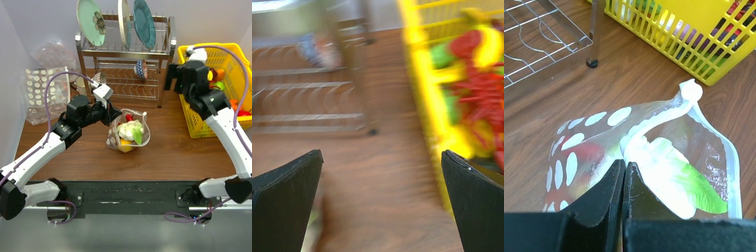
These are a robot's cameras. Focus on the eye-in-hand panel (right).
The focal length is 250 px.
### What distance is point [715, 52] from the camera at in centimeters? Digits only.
44

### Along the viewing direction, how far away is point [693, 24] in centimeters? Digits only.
43

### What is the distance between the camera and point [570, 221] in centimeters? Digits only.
4

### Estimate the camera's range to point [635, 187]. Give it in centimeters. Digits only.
10

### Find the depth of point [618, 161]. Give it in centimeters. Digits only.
14

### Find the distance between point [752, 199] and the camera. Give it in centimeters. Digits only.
43

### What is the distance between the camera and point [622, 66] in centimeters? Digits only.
50

